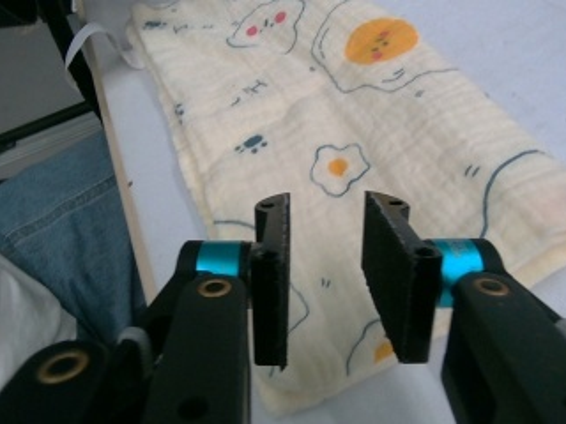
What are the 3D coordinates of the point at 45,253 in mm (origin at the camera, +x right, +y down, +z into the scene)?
(-191, 33, 310)

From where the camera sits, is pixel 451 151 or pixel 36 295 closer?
pixel 451 151

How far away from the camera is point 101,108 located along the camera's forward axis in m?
0.264

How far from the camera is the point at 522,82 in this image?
18.9cm

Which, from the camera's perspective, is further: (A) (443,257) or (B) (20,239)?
(B) (20,239)

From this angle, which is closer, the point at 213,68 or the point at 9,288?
the point at 213,68

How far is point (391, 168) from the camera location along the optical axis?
0.572 feet

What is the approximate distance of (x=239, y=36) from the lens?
26.0cm

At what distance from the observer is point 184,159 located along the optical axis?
207 mm

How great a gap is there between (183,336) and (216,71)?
0.212 m

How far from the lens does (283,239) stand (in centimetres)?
8.1

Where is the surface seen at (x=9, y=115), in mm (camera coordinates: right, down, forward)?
(-958, -339, 1350)

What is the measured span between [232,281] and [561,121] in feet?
0.581

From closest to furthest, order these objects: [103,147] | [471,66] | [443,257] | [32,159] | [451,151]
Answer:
[443,257] < [451,151] < [471,66] < [103,147] < [32,159]

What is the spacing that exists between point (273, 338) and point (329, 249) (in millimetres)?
83

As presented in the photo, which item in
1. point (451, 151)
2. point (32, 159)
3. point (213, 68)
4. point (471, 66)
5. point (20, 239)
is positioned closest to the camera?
point (451, 151)

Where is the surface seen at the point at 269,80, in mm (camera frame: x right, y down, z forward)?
(-8, -78, 228)

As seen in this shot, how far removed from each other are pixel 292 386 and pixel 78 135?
134.6 centimetres

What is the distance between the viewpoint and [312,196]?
6.84 inches

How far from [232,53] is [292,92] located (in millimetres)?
59

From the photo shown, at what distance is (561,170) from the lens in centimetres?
14.6

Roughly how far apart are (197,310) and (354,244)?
0.339 ft

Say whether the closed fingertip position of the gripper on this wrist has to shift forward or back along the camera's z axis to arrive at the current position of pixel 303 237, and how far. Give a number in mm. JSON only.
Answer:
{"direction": "forward", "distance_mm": 48}

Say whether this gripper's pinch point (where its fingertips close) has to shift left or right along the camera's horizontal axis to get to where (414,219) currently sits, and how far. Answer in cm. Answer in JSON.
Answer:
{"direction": "right", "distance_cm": 4.4}

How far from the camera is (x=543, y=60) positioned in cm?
19.4

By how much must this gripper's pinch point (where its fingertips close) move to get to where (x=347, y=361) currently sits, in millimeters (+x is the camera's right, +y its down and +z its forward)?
(12, 44, 17)

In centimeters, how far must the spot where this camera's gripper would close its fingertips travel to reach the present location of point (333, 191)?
6.4
